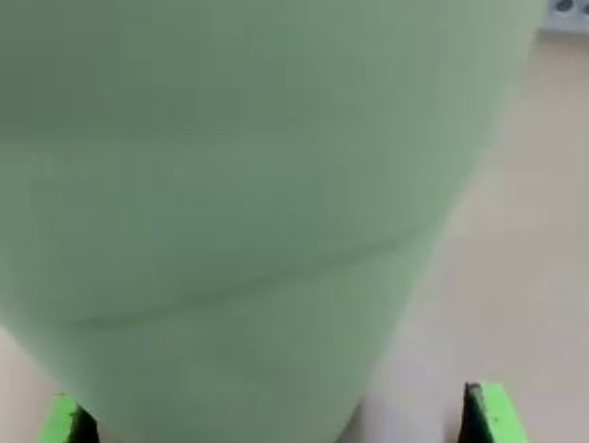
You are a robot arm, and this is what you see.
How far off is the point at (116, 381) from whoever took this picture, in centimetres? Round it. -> About 10 centimetres.
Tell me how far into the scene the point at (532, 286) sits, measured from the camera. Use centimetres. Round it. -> About 19 centimetres.
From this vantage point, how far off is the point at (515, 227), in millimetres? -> About 202 millimetres.
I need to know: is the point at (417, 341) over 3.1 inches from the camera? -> Yes.
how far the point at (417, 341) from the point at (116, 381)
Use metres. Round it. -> About 0.10 metres.
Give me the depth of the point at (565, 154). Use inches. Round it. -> About 9 inches.
